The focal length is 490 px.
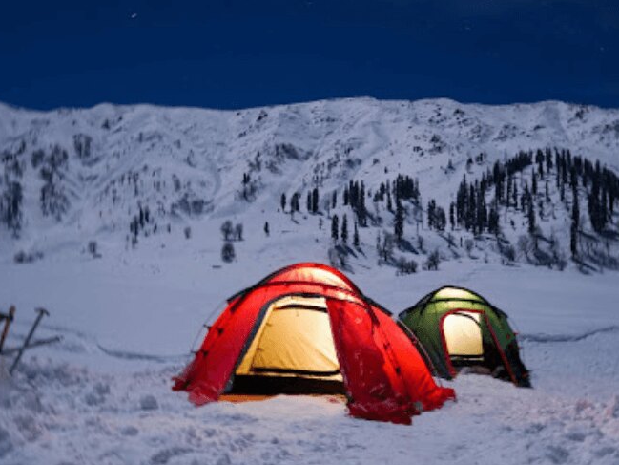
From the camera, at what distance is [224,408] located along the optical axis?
7867 mm

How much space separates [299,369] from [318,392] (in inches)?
24.9

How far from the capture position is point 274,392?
9.41 m

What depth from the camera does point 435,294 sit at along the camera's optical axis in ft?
44.1

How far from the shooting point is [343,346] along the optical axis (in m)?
8.64

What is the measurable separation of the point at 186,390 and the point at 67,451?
4470mm

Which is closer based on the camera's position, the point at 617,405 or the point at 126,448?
the point at 126,448

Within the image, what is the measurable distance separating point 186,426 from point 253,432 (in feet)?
2.85

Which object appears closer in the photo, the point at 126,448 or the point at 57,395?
the point at 126,448

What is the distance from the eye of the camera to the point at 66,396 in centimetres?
769

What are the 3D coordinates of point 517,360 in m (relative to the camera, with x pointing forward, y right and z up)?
(12.52, 5.44, -3.37)

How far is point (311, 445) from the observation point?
6.25 m

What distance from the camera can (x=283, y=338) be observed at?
33.5 ft

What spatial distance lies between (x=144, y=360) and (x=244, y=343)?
565 centimetres

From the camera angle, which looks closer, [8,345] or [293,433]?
[293,433]

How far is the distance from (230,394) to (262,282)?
2.24 m

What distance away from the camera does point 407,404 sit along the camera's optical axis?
26.4ft

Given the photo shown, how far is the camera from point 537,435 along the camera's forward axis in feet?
22.2

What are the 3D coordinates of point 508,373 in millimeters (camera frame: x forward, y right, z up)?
(11922, 4972, -3545)

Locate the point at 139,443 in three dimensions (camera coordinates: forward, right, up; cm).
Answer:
(545, -189, -237)

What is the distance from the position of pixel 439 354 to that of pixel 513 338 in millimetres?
2459

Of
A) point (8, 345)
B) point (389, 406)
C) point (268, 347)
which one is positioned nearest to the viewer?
point (389, 406)

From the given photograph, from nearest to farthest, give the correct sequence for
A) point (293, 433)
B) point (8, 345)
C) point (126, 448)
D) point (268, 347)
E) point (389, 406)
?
point (126, 448)
point (293, 433)
point (389, 406)
point (268, 347)
point (8, 345)
